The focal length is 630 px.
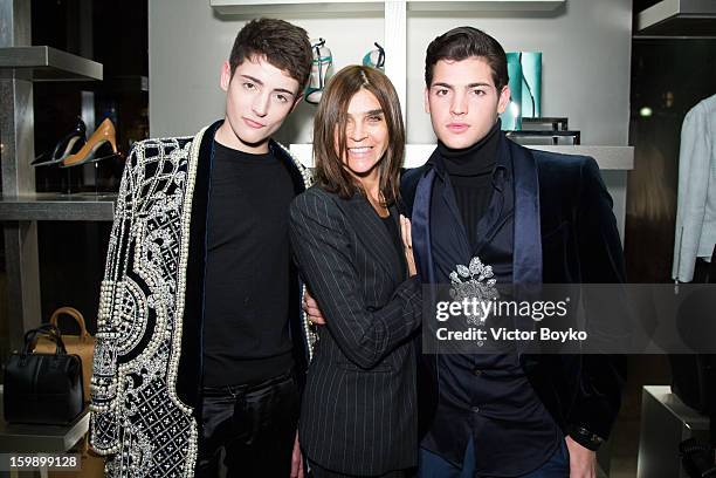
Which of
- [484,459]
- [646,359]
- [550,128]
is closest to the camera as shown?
[484,459]

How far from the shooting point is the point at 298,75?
5.31ft

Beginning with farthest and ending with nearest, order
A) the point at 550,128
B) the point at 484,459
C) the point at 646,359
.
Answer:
the point at 646,359, the point at 550,128, the point at 484,459

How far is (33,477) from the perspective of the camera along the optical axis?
7.50 feet

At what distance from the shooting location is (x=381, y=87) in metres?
1.50

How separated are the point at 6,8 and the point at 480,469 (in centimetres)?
208

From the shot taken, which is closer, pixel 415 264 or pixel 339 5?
pixel 415 264

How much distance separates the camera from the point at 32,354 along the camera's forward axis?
1.91m

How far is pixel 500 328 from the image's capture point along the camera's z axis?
1.49 metres

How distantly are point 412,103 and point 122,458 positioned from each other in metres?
1.58

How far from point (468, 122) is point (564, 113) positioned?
1078 mm

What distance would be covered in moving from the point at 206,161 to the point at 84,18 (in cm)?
136

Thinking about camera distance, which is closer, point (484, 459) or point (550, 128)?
point (484, 459)

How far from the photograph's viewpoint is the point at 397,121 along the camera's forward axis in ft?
5.05

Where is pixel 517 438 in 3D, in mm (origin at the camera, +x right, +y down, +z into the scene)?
(369, 461, 1461)

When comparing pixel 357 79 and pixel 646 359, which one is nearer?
pixel 357 79

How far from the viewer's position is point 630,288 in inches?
102

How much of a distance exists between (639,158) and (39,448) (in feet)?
7.69

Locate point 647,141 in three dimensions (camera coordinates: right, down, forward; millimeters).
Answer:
(1143, -386, 2498)

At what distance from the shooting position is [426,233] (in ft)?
4.91

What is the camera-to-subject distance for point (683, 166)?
2373 mm

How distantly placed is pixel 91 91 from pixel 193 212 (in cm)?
126

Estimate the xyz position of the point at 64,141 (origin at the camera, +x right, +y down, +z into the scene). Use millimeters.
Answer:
(-1047, -349, 2260)
